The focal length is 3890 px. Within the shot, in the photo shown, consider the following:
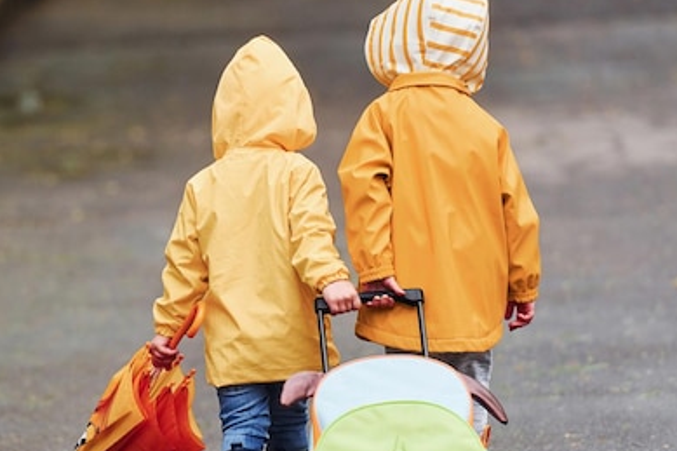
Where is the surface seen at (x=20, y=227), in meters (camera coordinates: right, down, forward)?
(-1.80, 0.01, 22.00)

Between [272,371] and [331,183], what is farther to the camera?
[331,183]

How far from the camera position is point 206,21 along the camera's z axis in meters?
34.5

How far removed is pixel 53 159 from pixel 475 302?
580 inches

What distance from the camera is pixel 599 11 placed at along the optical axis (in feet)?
110

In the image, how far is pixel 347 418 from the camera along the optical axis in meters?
9.97

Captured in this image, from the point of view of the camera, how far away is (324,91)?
92.9ft

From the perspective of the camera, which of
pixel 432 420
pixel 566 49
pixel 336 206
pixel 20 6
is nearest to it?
pixel 432 420

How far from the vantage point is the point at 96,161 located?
2522 cm

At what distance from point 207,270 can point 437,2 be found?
102 centimetres

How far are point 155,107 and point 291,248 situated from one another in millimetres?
17340

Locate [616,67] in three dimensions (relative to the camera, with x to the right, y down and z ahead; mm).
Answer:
(2079, -1182, 29039)

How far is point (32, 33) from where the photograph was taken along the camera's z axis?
34611 millimetres

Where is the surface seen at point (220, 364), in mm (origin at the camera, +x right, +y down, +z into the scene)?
(-334, 393, 10982)

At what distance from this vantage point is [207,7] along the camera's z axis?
35830 millimetres

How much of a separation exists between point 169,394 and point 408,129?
1.08 metres

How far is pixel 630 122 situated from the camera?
25.4m

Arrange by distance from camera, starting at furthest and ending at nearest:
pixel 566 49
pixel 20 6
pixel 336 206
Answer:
pixel 20 6
pixel 566 49
pixel 336 206

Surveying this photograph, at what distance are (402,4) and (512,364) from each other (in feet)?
16.2

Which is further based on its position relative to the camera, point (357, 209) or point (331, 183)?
point (331, 183)

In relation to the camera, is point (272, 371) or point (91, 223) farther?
point (91, 223)

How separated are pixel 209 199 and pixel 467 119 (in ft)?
2.54

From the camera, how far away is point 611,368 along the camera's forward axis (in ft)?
51.1
